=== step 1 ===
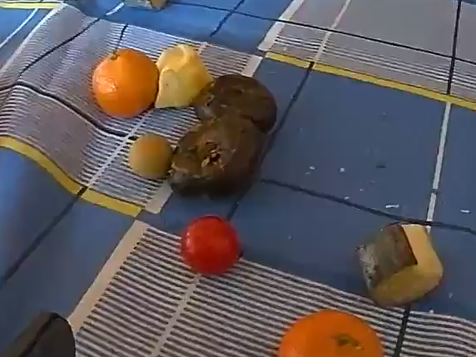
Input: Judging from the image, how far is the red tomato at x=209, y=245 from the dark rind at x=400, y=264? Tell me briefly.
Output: It comes to 80mm.
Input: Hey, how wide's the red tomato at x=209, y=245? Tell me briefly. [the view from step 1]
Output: Approximately 27mm.
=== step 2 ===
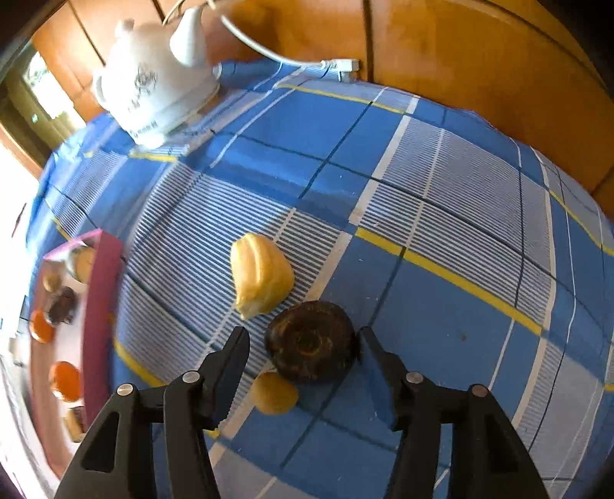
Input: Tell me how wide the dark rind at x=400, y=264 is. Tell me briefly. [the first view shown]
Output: roughly 33mm
